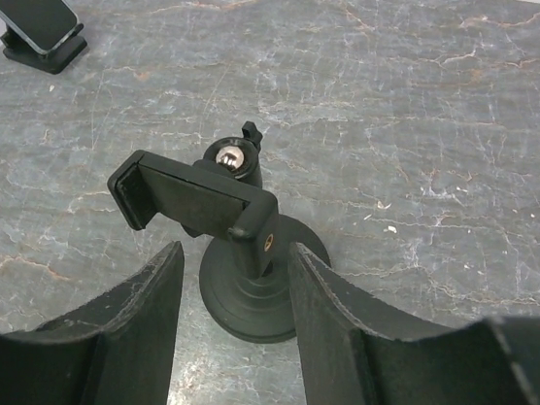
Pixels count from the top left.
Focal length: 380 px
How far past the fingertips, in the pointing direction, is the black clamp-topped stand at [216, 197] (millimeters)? That'd be 19 mm.
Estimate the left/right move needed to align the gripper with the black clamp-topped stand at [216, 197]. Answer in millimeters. About 8 mm to the left.
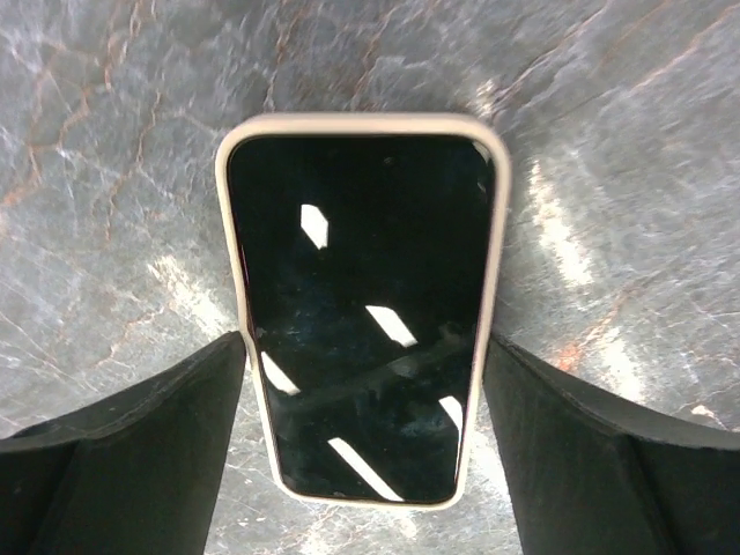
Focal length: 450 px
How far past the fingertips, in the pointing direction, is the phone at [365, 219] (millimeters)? That'd be 8 mm.
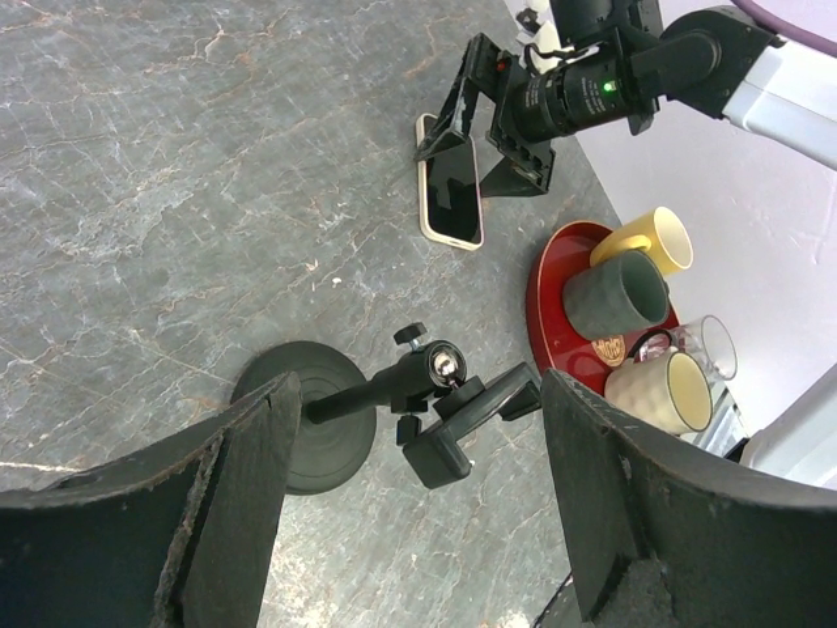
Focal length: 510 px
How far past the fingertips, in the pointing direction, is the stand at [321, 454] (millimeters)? That'd be 76 mm.
